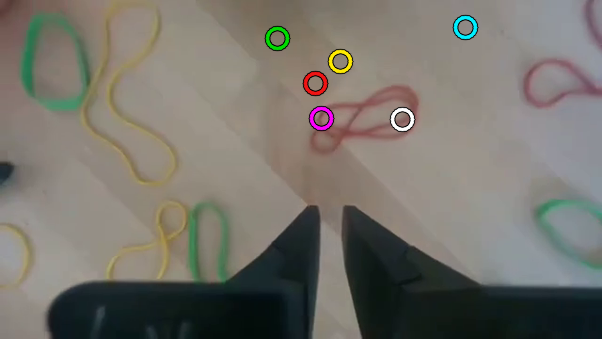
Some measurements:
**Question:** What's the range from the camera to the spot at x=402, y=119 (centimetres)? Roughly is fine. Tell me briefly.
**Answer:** Looks like 22 centimeters.

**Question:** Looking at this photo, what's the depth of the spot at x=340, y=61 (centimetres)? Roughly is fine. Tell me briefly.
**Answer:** 22 centimeters from the camera.

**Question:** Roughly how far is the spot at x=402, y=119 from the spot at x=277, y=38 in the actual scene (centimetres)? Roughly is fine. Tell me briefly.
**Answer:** Roughly 11 centimeters.

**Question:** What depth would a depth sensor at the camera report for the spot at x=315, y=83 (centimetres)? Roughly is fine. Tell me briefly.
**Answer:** Roughly 22 centimeters from the viewpoint.

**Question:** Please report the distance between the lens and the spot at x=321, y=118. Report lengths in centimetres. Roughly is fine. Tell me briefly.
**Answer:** Around 22 centimeters.

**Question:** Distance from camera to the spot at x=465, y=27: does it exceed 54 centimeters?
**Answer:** No

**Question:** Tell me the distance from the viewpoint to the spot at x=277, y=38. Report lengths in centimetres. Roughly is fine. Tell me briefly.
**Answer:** 22 centimeters or so.

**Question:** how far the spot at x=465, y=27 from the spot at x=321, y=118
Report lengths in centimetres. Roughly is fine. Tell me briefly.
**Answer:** approx 13 centimeters

